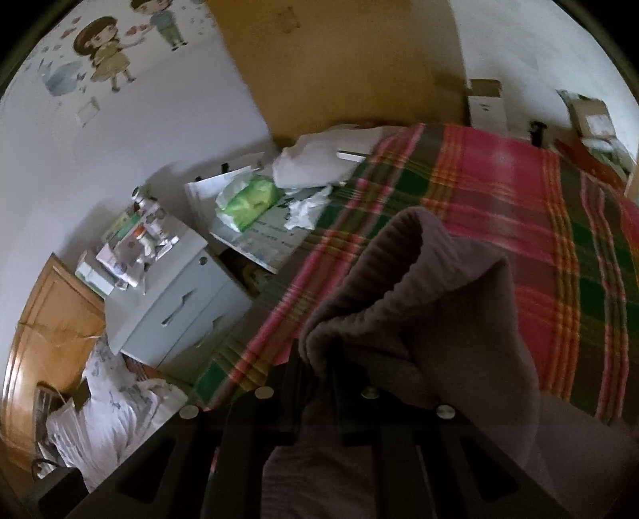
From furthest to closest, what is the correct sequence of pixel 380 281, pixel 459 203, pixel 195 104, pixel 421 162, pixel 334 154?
1. pixel 195 104
2. pixel 334 154
3. pixel 421 162
4. pixel 459 203
5. pixel 380 281

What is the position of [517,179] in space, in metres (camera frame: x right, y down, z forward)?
(0.230, -0.116, 0.193)

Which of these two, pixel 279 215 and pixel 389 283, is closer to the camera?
pixel 389 283

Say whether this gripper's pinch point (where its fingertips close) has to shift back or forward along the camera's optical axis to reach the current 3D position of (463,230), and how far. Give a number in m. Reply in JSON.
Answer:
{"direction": "forward", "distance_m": 0.058}

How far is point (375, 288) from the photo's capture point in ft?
0.316

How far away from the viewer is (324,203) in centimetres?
41.0

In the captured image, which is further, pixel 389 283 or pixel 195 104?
pixel 195 104

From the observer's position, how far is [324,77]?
62.6 centimetres

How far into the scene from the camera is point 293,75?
2.216 feet

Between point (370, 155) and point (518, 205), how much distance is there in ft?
0.617

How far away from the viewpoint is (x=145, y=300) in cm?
51.1

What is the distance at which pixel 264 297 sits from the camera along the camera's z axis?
0.715 ft

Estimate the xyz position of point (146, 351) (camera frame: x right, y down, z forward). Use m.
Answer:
(-0.477, 0.199, 0.542)

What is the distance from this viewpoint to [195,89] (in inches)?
27.63

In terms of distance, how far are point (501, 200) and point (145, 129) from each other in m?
1.098

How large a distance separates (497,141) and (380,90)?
522 millimetres

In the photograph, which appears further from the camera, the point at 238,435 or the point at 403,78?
the point at 403,78

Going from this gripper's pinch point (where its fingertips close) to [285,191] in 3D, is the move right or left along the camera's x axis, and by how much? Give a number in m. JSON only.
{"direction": "left", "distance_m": 0.075}

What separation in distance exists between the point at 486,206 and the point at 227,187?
47.2 cm

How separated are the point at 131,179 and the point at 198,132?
0.348 m

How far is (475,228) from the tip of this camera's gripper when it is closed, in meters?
0.172

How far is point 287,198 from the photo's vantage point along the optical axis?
21.21 inches

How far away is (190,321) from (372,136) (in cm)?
68.3

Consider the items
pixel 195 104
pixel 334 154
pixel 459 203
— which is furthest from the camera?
pixel 195 104

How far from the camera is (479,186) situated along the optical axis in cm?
20.9

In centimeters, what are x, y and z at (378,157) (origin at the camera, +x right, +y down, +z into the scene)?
(7.6, -15.1, 26.8)

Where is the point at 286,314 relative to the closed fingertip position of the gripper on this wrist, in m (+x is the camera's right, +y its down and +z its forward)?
(-0.026, -0.008, 0.069)
